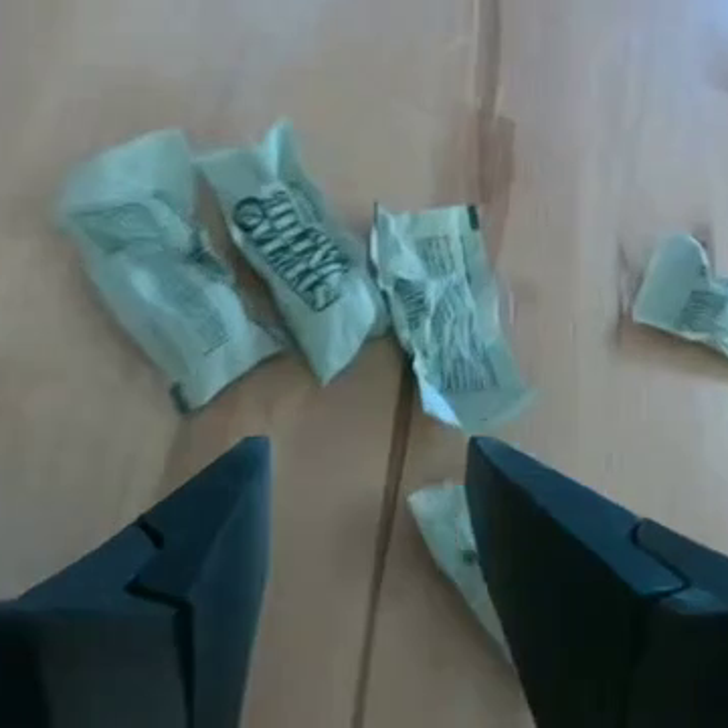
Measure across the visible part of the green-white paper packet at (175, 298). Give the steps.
True size ≈ 5.5 cm
Endpoints: (107, 149), (218, 390)
Size in pixels = √((218 − 107)² + (390 − 149)²) = 265 px
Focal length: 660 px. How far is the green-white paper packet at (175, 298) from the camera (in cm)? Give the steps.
Distance from the camera = focal length × true size ÷ size in pixels = 660 × 5.5 ÷ 265 = 13.7 cm
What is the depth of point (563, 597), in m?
0.08
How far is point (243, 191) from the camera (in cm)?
14.2
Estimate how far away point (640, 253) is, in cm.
17.6
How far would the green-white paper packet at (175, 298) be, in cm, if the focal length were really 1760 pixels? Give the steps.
Distance from the camera = focal length × true size ÷ size in pixels = 1760 × 5.5 ÷ 265 = 36.5 cm
